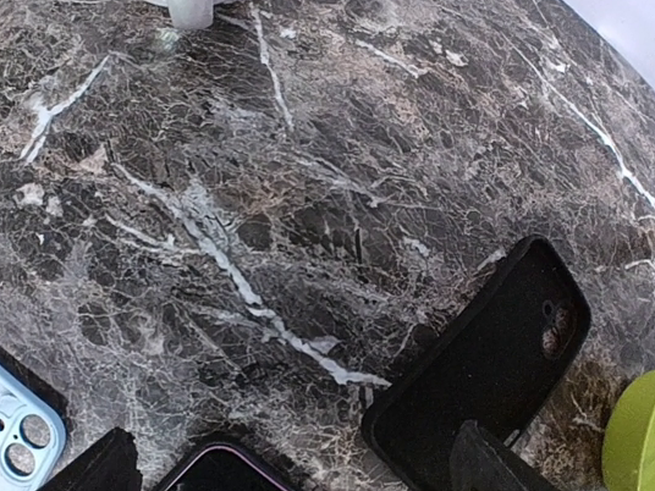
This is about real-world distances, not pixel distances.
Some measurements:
range point (x=298, y=448) to point (x=475, y=114) = 21.1cm.
distance point (x=540, y=87) to point (x=507, y=253) = 13.5cm.
spatial distance point (x=428, y=297) to point (x=341, y=286) = 4.6cm.
